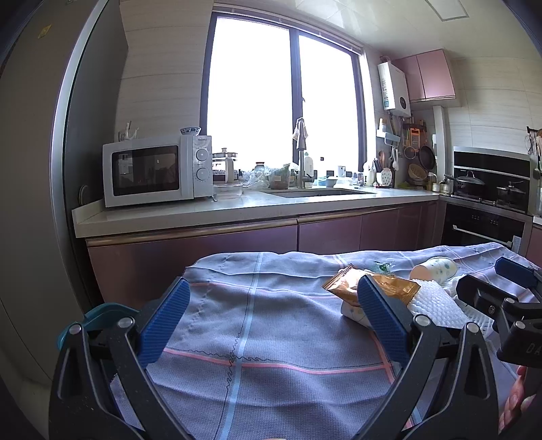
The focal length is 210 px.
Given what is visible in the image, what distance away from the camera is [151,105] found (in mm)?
882

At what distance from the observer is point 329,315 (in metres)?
0.258

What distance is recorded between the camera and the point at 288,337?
225mm

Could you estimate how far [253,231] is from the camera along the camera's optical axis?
2.166 feet

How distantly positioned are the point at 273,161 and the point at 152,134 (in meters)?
0.730

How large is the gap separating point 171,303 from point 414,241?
151.0 centimetres

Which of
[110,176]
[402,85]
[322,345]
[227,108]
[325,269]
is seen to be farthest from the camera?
[402,85]

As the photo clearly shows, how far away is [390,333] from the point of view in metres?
0.068

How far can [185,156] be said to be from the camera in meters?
0.688

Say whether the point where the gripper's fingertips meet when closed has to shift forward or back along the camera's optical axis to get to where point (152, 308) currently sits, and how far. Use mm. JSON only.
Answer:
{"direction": "back", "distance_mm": 55}

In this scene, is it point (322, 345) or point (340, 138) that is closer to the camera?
point (322, 345)

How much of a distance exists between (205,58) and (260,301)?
1434mm

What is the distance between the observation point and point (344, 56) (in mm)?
1488

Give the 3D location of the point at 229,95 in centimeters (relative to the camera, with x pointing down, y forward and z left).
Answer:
(-81.6, 118.7, 28.8)

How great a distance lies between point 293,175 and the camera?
125.5 cm

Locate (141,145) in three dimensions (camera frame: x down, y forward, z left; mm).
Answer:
(-272, 624, 490)

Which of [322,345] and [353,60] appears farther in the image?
[353,60]

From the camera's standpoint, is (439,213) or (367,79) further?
(367,79)

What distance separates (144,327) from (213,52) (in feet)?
5.242

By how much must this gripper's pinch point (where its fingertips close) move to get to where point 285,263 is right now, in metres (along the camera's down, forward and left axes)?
(0.052, 0.268, -0.024)

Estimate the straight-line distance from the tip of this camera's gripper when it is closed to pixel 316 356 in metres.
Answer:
0.142

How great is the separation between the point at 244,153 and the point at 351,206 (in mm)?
791

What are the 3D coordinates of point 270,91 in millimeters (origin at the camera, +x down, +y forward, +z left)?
(-908, 1289, 18)

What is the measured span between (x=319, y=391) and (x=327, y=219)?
0.682 m

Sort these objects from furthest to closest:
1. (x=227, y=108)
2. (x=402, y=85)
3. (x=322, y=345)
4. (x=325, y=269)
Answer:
(x=402, y=85) > (x=227, y=108) > (x=325, y=269) > (x=322, y=345)

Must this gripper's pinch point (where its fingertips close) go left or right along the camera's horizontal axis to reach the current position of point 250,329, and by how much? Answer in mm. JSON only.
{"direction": "left", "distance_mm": 28}

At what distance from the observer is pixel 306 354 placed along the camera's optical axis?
19.6 centimetres
